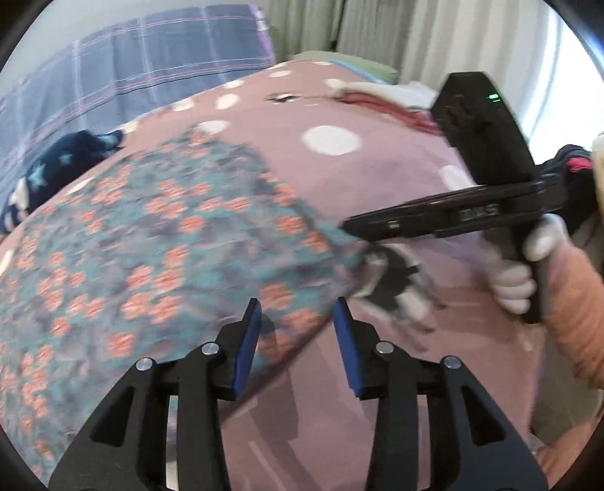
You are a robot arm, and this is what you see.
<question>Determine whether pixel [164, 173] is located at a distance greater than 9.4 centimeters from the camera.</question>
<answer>yes</answer>
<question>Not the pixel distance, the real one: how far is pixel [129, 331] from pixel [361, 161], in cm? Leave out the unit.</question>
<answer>26.9</answer>
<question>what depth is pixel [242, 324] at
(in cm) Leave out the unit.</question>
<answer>9.4</answer>
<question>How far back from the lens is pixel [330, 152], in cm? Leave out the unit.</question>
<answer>25.3</answer>
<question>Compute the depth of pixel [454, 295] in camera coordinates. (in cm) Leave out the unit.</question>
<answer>15.8</answer>
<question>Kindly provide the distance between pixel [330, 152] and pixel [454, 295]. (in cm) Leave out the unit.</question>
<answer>20.0</answer>
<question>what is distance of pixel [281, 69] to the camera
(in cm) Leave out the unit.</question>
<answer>63.9</answer>
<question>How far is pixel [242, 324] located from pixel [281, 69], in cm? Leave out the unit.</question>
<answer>85.0</answer>
